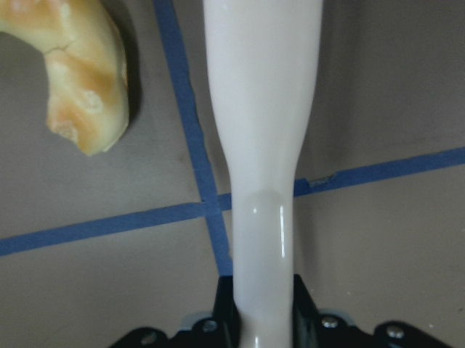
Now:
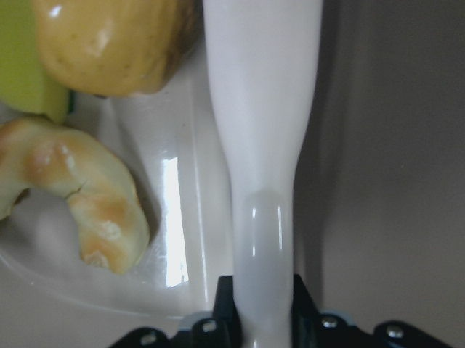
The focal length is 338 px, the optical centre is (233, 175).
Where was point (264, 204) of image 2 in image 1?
moved
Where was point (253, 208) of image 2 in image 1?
moved
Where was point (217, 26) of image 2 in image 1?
moved
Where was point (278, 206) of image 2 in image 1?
moved
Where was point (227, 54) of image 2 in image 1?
moved
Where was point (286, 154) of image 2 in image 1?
moved
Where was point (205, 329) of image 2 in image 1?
on the gripper
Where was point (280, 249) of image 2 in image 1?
moved
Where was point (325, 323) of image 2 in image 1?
on the gripper
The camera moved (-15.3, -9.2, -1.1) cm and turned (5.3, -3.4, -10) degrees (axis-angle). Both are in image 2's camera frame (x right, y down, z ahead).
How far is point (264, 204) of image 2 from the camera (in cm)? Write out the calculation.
Same point in image 1: it moved, so can't triangulate
Depth by eye ≈ 12.3 cm
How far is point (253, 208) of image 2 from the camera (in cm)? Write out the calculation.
Same point in image 1: it moved, so can't triangulate
Depth by eye ≈ 12.3 cm
